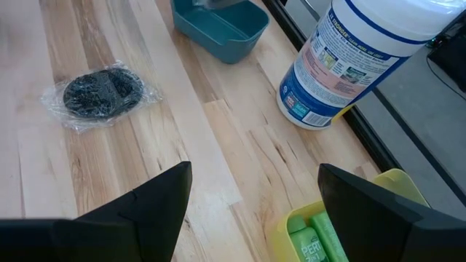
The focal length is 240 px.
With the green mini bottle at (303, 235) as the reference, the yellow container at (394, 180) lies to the right in the picture.
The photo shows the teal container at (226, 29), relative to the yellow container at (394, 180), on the left.
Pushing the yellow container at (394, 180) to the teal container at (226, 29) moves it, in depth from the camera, farther
